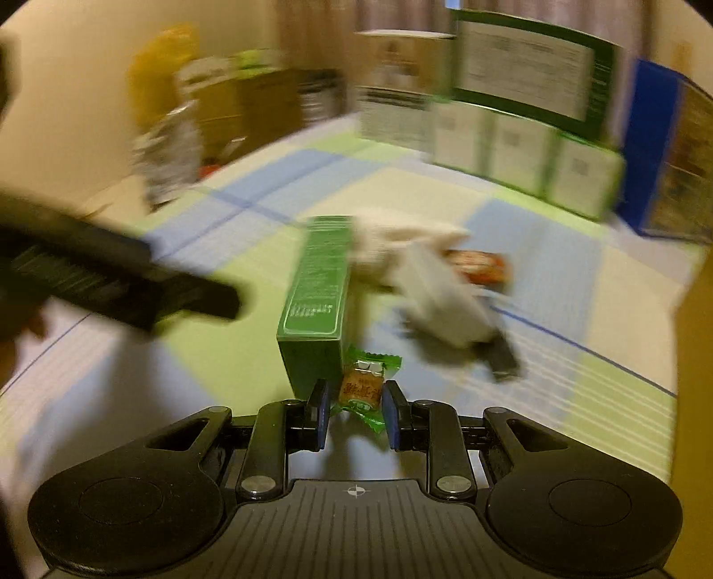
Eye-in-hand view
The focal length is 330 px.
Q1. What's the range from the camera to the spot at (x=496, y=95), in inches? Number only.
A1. 12.2

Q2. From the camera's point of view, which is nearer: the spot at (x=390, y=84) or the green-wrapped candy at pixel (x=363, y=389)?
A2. green-wrapped candy at pixel (x=363, y=389)

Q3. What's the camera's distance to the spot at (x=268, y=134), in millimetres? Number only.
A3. 1094

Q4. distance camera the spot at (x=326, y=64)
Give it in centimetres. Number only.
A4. 138.7

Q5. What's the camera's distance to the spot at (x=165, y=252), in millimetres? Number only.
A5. 298

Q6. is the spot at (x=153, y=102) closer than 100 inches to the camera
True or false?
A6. true

